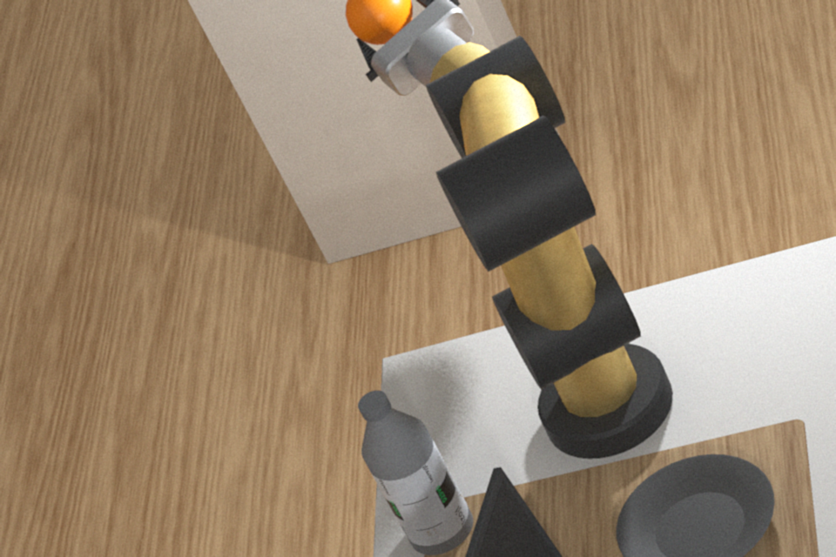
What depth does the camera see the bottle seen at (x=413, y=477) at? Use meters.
approximately 2.45 m

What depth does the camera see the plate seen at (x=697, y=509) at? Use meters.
approximately 2.42 m

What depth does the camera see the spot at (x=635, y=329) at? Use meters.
approximately 2.46 m

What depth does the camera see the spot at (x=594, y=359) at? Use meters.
approximately 2.48 m

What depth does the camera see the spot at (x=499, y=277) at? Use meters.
approximately 3.80 m

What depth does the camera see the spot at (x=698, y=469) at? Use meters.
approximately 2.44 m

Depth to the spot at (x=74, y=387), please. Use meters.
approximately 3.99 m

